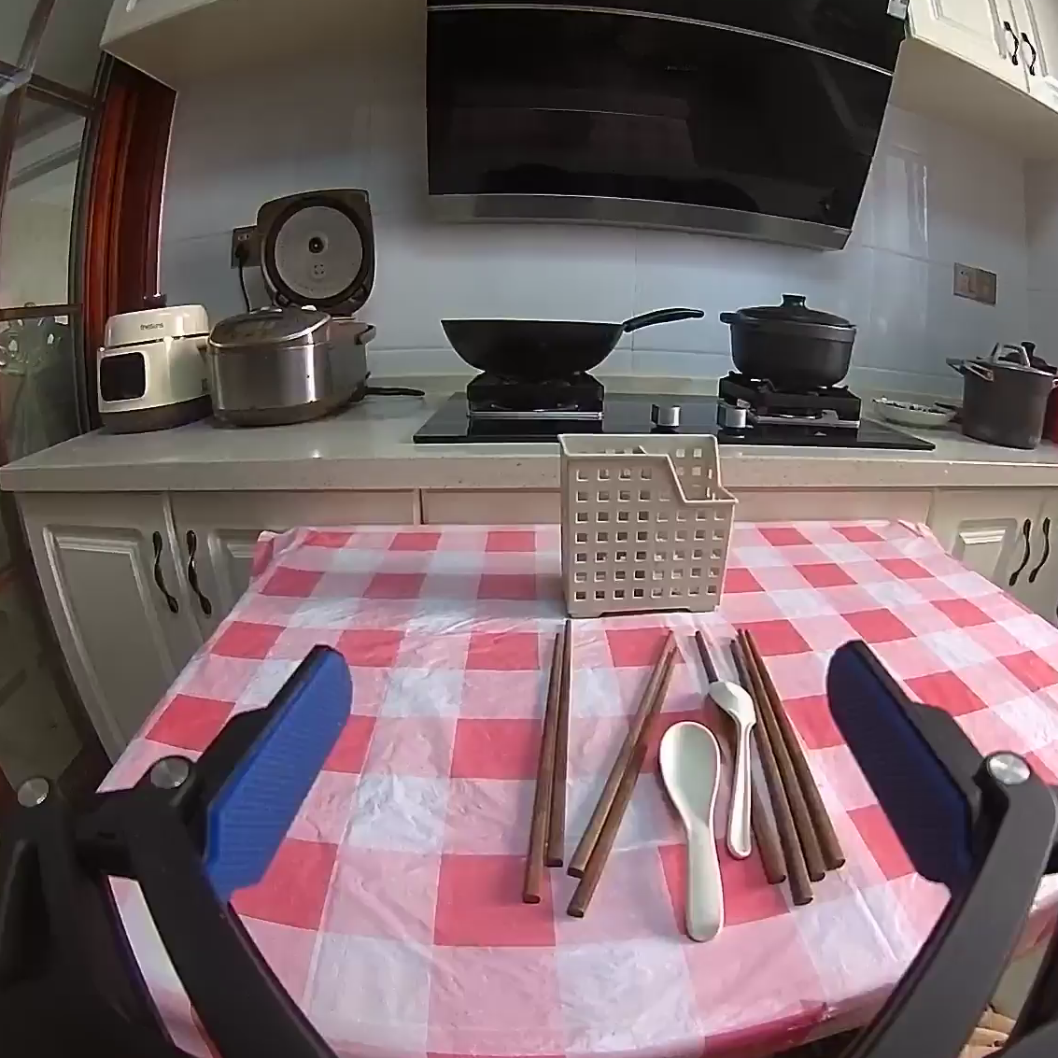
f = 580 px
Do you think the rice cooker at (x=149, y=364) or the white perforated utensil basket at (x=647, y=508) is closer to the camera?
the white perforated utensil basket
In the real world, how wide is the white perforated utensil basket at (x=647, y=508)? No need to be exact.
15 cm
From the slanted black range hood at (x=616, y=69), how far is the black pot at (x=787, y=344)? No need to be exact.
59 cm
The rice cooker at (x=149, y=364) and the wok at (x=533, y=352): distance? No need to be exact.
69 cm
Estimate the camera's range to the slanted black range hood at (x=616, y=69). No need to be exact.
84 cm
